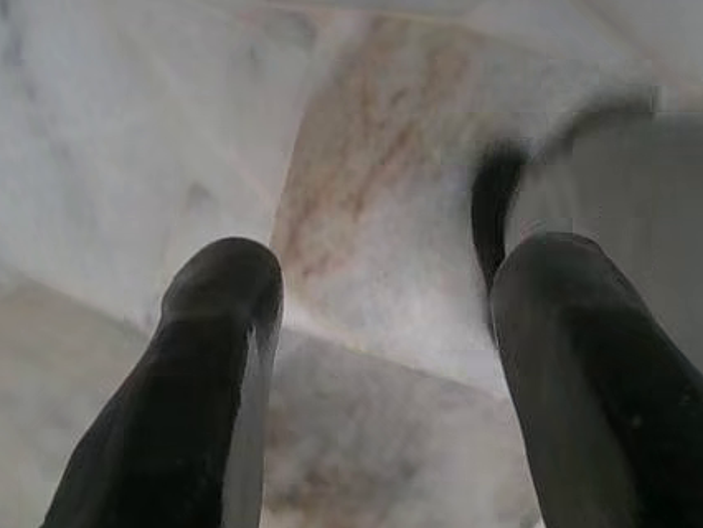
- Is the spot at column 68, row 182 less than 100 cm from the camera? Yes or no?
- yes
- Tell me how far it is between the spot at column 86, row 202 and the spot at column 446, row 71. Give it in centimetres.
- ~36.1 cm
- What's the z-distance of the spot at column 457, row 23 from the camera in centimetres?
- ~56.3 cm
- Depth to the spot at column 71, row 284, please. Give it in centimetres.
- ~65.8 cm
